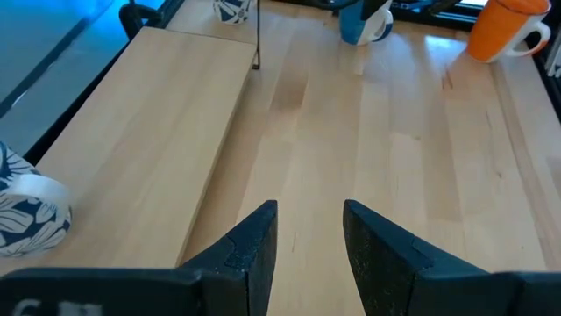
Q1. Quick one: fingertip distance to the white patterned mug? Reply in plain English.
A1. Something like 25 centimeters.

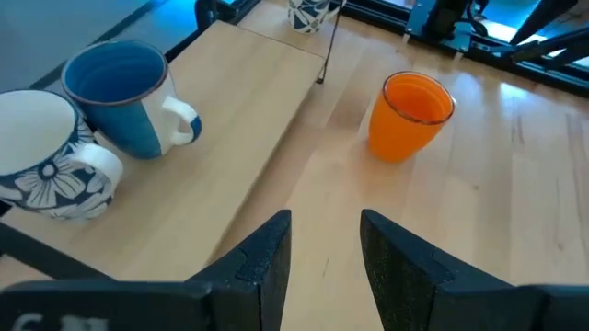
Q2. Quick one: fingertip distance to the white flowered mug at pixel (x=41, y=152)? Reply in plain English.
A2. Something like 23 centimeters.

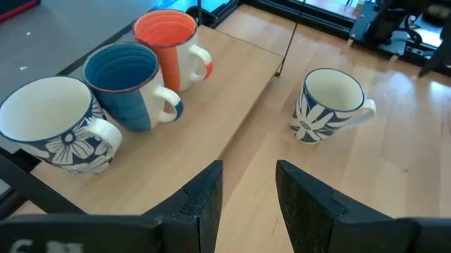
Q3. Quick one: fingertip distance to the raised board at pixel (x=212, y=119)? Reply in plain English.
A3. Something like 25 centimeters.

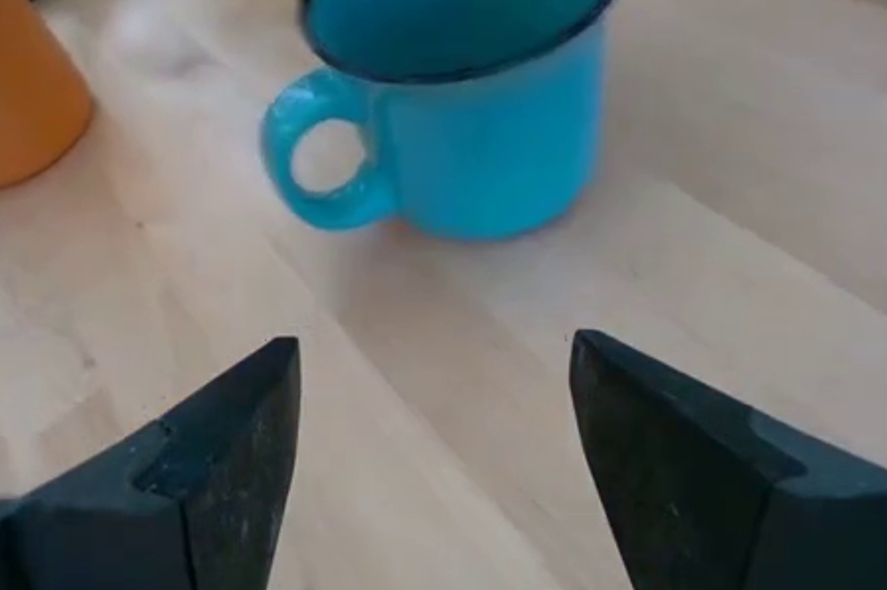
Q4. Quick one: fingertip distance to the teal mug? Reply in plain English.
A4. Something like 11 centimeters.

